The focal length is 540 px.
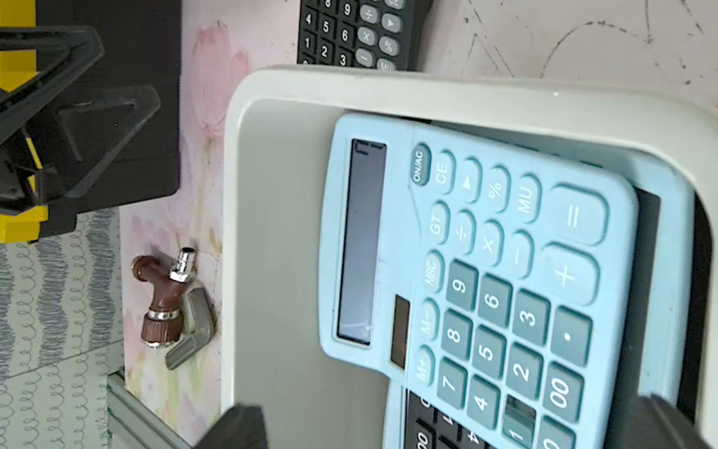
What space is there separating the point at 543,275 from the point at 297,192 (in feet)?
0.406

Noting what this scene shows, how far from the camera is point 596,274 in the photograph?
19.0 centimetres

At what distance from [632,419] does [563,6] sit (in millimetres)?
232

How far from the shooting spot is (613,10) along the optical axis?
9.76 inches

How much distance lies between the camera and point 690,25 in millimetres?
223

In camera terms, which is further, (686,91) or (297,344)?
(297,344)

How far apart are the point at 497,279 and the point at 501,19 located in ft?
0.501

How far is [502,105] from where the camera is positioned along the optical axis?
0.144 m

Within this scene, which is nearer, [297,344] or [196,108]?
[297,344]

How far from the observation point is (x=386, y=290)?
0.274 m

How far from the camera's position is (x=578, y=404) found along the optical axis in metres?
0.205

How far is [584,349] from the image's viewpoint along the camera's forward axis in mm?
199

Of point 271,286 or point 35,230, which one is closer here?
point 271,286

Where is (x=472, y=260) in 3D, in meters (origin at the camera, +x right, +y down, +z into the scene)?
(0.050, 0.013, 0.233)

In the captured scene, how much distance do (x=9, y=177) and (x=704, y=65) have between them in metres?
0.359

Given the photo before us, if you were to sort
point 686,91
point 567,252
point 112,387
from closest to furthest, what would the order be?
point 567,252 < point 686,91 < point 112,387

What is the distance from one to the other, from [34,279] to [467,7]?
2.171 ft

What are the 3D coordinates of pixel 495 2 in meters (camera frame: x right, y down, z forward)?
(0.081, -0.123, 0.298)

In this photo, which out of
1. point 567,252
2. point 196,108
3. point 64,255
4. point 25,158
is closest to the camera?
point 567,252

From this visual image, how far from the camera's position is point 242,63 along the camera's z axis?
0.503 meters

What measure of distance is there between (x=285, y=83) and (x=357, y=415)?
19.0 centimetres

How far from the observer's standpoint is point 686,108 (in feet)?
0.360

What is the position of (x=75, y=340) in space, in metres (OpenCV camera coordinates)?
(-0.357, 0.129, 0.807)
